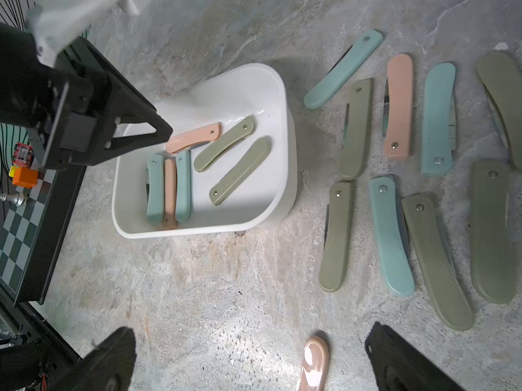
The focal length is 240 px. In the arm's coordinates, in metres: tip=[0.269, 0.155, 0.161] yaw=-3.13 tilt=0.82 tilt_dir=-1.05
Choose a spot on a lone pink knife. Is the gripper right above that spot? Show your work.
Lone pink knife: pixel (312, 372)
Where the gripper would land: (326, 294)
Gap right in the picture ≈ -0.016 m
Gap up in the picture ≈ -0.065 m
Picture right, in the arm's axes = (cos(yaw), sin(yaw)) = (cos(-3.13), sin(-3.13)) = (-1.000, -0.012)
Picture up, in the arm's axes = (-sin(yaw), cos(yaw)) = (0.012, -1.000)
Move = gap right · picture right + gap up · picture up = -0.016 · (-1.000, -0.012) + (-0.065) · (0.012, -1.000) = (0.015, 0.065) m
Goal = tip + move = (0.269, 0.155) + (0.015, 0.065) = (0.284, 0.220) m
Length of the move = √(0.015² + 0.065²) = 0.067 m
Lined up (within 0.02 m)? 0.067 ≥ 0.02, so no
